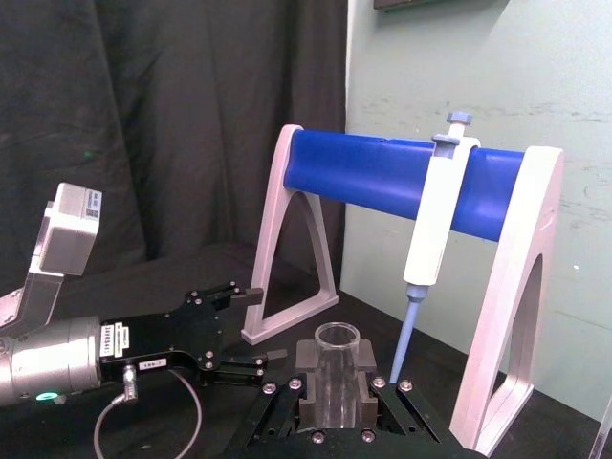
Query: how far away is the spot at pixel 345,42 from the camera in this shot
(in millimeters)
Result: approximately 834 mm
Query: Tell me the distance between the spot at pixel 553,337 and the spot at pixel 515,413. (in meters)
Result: approximately 0.393 m
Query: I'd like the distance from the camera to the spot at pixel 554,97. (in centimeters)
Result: approximately 58.9 cm
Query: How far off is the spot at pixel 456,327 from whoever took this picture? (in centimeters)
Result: approximately 84.3 cm
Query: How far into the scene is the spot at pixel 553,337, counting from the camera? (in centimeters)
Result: approximately 68.9 cm
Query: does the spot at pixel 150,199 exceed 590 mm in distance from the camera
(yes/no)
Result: yes
